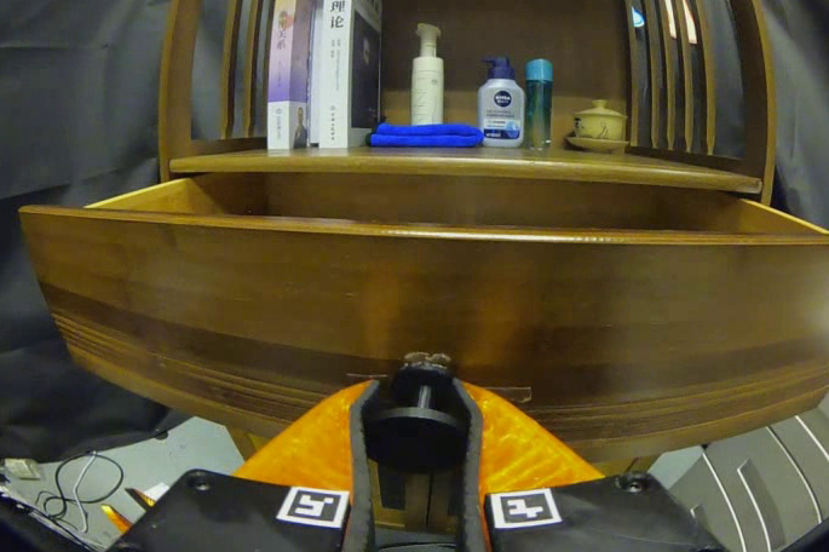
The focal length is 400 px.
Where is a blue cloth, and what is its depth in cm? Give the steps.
Position in the image: (436, 133)
Endpoints: (372, 135), (482, 135)
Size in the image = 482 - 372 = 110 px
Real size ~ 13.2 cm
Depth = focal length * real size / size in the image = 400 * 13.2 / 110 = 48.0 cm
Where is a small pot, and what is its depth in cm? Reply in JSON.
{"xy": [597, 121], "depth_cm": 48.2}
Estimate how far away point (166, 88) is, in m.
0.29
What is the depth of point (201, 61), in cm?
76.5
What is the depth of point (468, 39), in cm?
57.1
